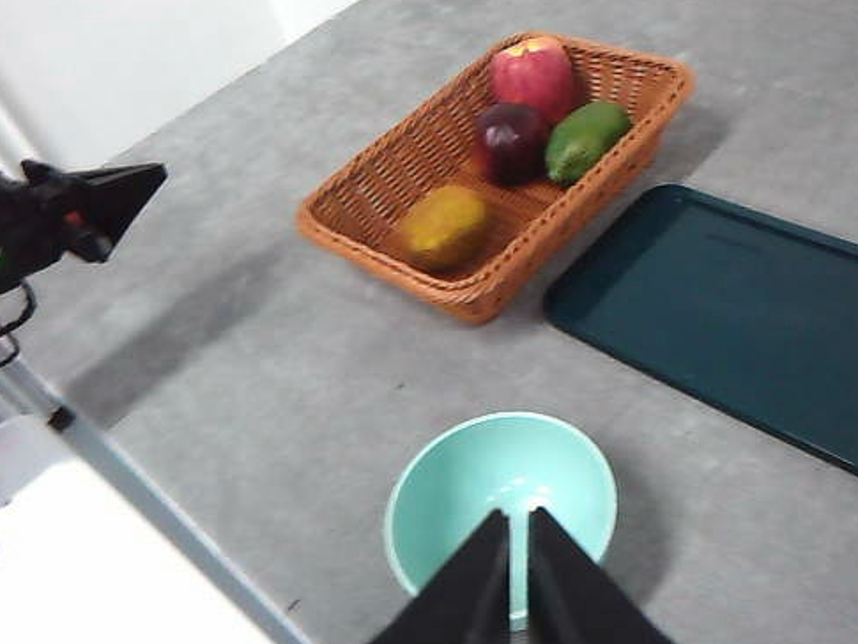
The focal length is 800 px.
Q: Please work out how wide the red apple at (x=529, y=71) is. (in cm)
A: approx. 6.6 centimeters
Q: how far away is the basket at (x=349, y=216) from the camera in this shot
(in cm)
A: approx. 61.9 centimeters
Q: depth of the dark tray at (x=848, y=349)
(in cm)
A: approx. 49.4 centimeters
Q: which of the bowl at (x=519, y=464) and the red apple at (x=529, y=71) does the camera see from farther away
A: the red apple
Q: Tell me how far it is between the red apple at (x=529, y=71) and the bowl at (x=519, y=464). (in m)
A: approx. 0.342 meters
